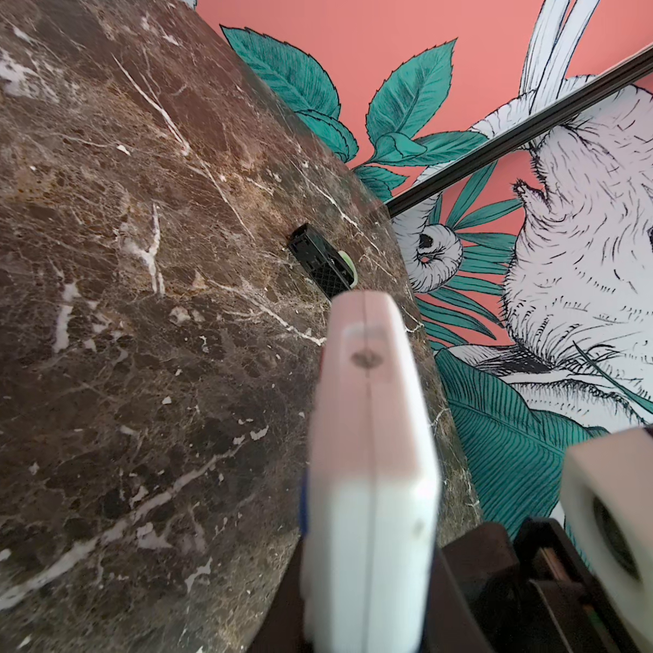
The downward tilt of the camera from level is 29 degrees.
